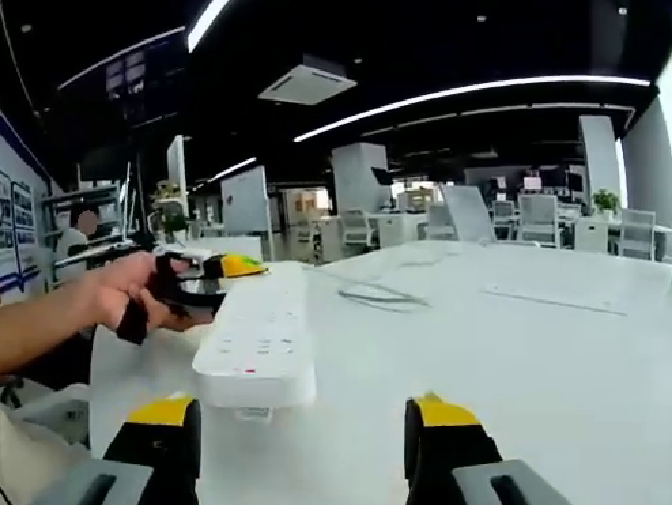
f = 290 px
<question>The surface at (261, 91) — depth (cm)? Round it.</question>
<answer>306 centimeters.</answer>
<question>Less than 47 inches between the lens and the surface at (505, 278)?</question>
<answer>Yes.</answer>
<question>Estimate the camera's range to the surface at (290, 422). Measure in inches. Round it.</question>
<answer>8 inches.</answer>
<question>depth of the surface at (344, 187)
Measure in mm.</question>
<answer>6094 millimeters.</answer>
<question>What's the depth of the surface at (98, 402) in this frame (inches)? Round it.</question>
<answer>7 inches.</answer>
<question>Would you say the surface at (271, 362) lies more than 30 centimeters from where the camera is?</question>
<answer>No.</answer>
